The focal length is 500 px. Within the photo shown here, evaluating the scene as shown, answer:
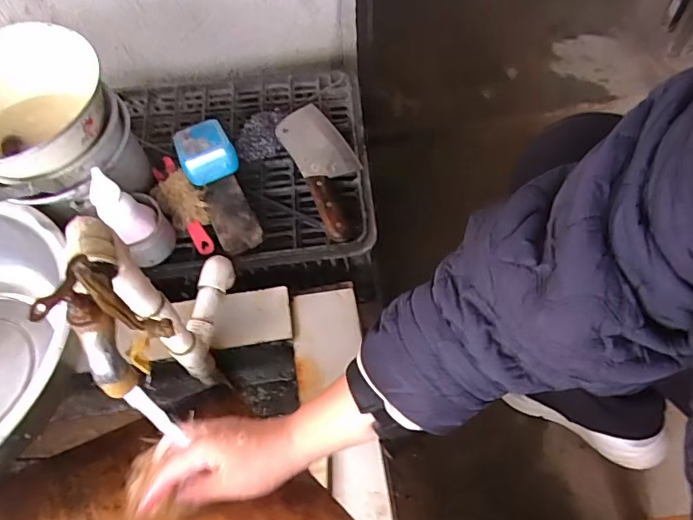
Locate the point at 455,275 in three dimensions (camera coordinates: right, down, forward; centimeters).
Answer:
(7.8, 1.2, 35.7)

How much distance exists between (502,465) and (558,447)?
3.48 inches

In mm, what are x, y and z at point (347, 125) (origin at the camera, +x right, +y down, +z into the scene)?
(1, -202, 766)

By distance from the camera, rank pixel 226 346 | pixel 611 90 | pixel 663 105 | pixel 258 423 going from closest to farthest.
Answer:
pixel 663 105 < pixel 258 423 < pixel 226 346 < pixel 611 90

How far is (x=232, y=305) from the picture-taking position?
24.36 inches

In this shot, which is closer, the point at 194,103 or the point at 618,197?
the point at 618,197

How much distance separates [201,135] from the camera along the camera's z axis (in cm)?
69.3

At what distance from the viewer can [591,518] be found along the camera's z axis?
68.7 cm

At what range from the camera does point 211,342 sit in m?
0.576

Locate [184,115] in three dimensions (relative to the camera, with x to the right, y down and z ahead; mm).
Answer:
(-254, -226, 797)

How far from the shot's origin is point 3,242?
620 mm

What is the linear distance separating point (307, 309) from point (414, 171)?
0.533 m

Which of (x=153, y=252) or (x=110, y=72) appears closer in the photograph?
(x=153, y=252)

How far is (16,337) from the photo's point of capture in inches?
24.53

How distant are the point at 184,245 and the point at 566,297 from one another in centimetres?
55.2

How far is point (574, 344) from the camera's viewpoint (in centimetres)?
26.1

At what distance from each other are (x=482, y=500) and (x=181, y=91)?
0.784 metres

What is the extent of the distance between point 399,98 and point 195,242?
0.701 metres

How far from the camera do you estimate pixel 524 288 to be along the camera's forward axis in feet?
0.907

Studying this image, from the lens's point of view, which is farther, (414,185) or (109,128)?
(414,185)

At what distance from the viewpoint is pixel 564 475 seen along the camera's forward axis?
724 mm

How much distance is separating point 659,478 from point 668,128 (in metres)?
0.658

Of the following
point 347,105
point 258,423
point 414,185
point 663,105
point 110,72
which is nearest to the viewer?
point 663,105
